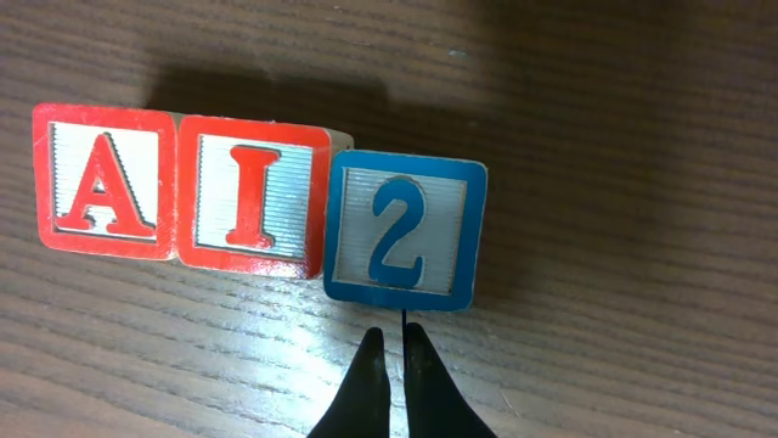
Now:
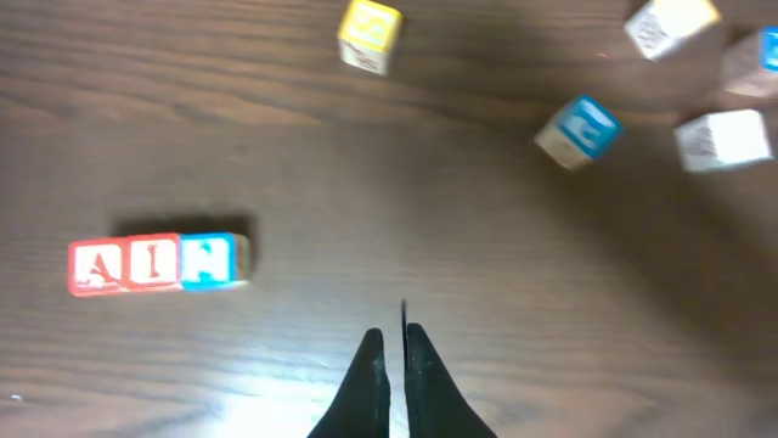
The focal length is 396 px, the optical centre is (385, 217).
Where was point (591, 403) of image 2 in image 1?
out of view
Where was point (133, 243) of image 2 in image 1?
[200, 139]
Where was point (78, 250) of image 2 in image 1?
[56, 129]
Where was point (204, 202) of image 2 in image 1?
[367, 51]
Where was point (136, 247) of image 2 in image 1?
[207, 150]
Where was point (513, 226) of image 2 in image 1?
out of view
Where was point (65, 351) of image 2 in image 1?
[60, 317]
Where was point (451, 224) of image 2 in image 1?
out of view
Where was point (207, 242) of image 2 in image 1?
[402, 173]
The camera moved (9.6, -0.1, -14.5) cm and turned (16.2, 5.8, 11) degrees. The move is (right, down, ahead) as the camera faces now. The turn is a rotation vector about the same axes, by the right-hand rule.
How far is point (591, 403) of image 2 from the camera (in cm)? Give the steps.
In image 1: out of view, so can't triangulate
Depth by eye: about 24.7 cm
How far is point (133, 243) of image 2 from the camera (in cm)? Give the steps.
In image 1: (200, 139)
Lens distortion: small
Without the rotation = (200, 139) rotated by (-16.2, -5.8, -11) degrees = (148, 293)
Shift in y = 293 - 243 = 50 px
Pixels from centre = 293 - 217 = 76 px
Depth = (focal length * move down - pixels from centre * move ahead) / shift = (396 * (-0.1) - 76 * (-14.5)) / 50 = (-39.6 - (-1102)) / 50 = 1062.4 / 50 = 21.2 cm
